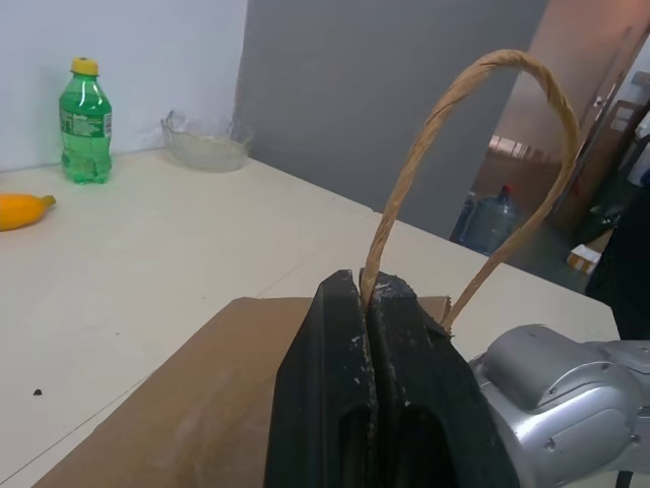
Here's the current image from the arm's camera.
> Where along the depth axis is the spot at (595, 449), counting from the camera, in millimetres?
~182mm
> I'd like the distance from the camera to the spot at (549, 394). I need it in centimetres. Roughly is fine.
~18cm
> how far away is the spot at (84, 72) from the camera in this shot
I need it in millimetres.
~501mm
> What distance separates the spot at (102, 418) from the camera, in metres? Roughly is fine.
~0.27m
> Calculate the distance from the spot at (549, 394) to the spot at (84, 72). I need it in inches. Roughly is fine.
~23in
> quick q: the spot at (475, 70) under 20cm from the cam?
yes
